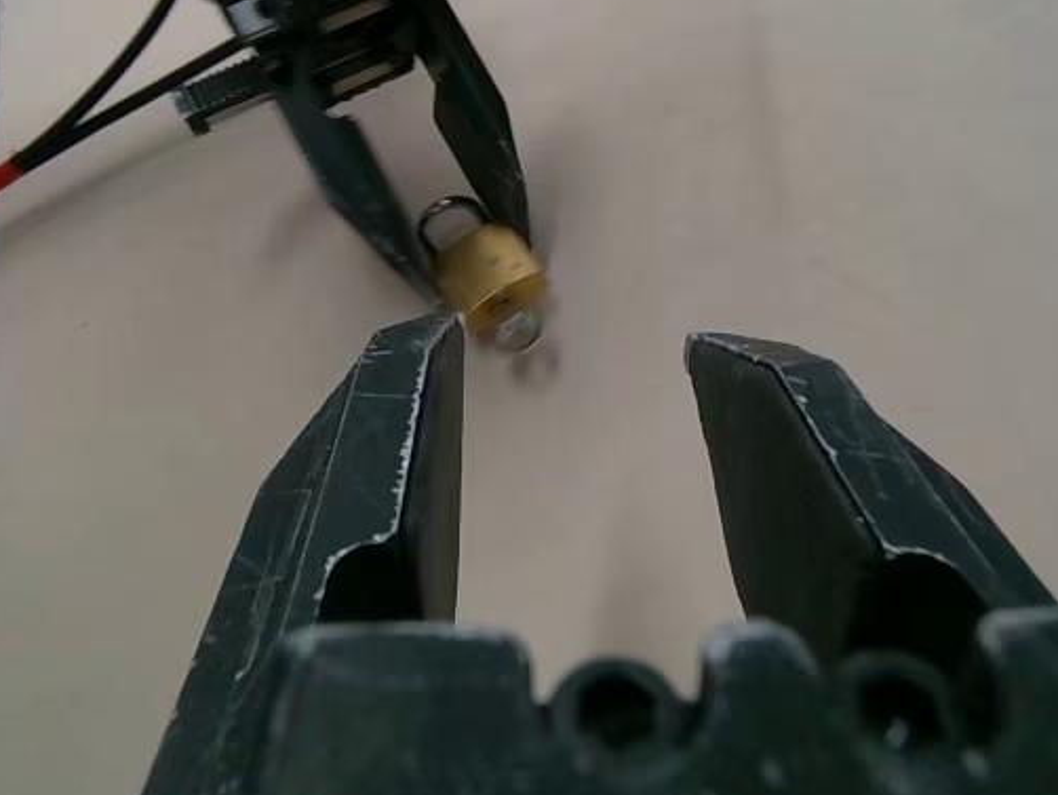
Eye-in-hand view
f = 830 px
From the image, the width of the brass padlock is estimated at twenty-three millimetres.
The object referred to as the brass padlock is roughly forty-four millimetres long.
The scene depth at the brass padlock is one hundred ninety-three millimetres.
